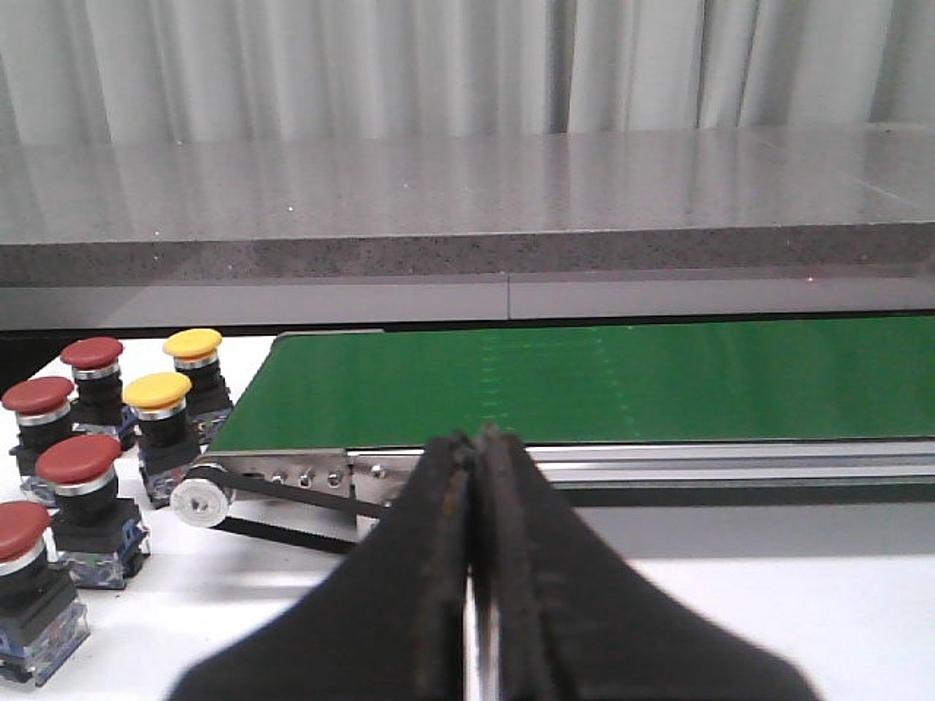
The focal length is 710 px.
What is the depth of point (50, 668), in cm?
32.8
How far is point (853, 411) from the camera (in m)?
0.383
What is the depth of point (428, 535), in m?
0.084
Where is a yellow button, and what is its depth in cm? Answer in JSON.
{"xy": [161, 390], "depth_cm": 42.7}
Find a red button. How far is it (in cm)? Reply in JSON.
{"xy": [24, 519], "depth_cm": 31.7}
